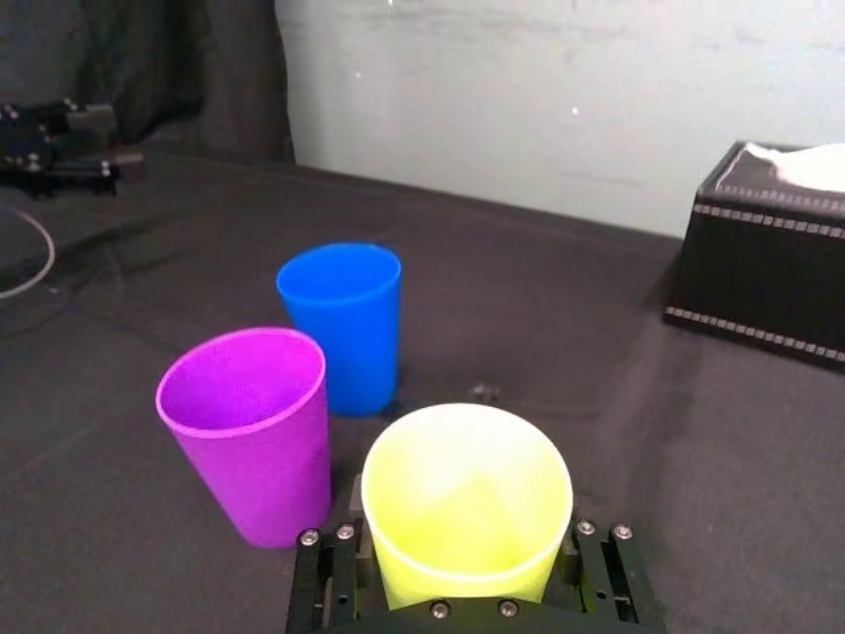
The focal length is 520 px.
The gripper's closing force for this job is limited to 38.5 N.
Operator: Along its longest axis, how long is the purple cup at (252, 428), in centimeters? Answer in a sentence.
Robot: In the real world, the longest dimension of the purple cup at (252, 428) is about 9.1cm.
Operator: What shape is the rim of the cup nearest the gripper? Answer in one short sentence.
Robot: The rim is round.
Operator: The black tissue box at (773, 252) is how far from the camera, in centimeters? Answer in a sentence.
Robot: From where the picture was taken, the black tissue box at (773, 252) is about 29.8cm away.
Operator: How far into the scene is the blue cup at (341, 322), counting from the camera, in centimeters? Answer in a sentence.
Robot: Seen from the camera, the blue cup at (341, 322) lies at a depth of 24.8cm.
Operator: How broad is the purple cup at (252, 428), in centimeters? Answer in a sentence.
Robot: The physical width of the purple cup at (252, 428) comes out to 5.6cm.
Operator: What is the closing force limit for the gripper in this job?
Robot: 38.5 N
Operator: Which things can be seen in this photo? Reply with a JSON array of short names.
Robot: ["purple cup", "blue cup", "yellow-green cup", "black tissue box", "black gripper", "black robotic arm part", "dark cloth surface", "pale wall"]
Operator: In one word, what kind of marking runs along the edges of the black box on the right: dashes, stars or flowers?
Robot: Dashes
